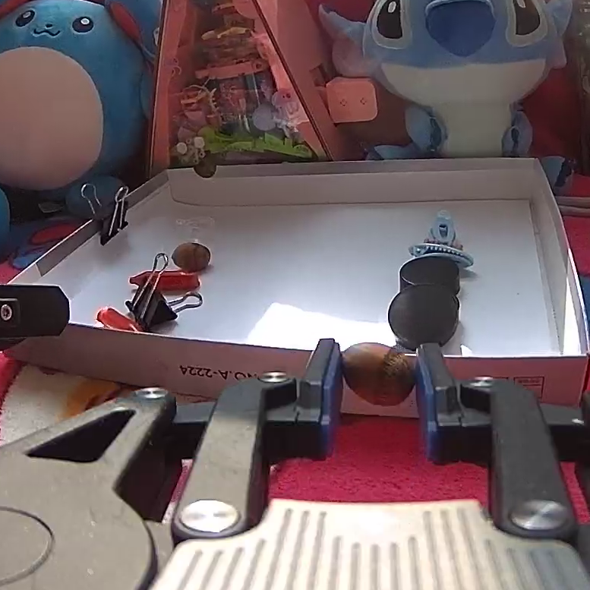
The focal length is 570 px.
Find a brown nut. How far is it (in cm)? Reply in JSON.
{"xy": [378, 373], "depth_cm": 13.0}
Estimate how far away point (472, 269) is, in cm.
32.3
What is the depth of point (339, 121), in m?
0.445
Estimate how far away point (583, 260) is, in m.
0.319
